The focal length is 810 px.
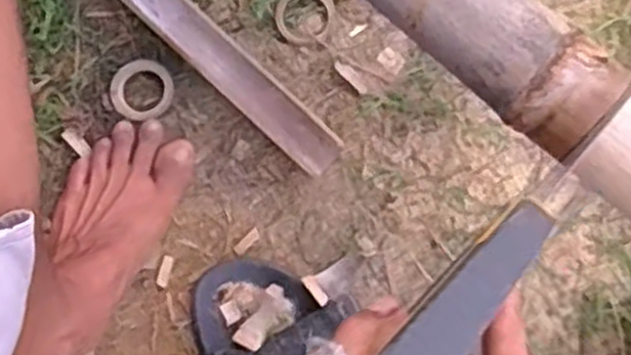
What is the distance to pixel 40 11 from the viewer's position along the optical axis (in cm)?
70.5

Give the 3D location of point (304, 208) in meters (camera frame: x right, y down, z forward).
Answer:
(-0.010, 0.026, 0.707)

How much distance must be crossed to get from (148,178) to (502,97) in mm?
323

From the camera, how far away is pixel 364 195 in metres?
0.703

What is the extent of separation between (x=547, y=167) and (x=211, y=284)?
0.292 meters

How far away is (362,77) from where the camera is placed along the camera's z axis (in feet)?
2.332

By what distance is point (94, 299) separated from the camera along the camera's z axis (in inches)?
23.73

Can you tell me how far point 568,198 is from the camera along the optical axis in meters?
0.685

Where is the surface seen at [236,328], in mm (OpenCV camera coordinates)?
(-65, 121, 663)

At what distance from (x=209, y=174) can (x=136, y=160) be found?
0.067 metres

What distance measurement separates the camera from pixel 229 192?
27.95 inches

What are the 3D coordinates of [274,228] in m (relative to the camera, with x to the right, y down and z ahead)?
(-0.037, 0.044, 0.705)

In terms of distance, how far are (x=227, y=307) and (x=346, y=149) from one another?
0.168m

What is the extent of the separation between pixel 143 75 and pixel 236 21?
0.314 ft

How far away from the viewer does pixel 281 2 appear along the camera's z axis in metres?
0.716

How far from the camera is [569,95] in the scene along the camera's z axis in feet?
1.525

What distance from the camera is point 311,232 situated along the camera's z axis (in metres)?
0.704

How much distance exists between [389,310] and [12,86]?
0.214m
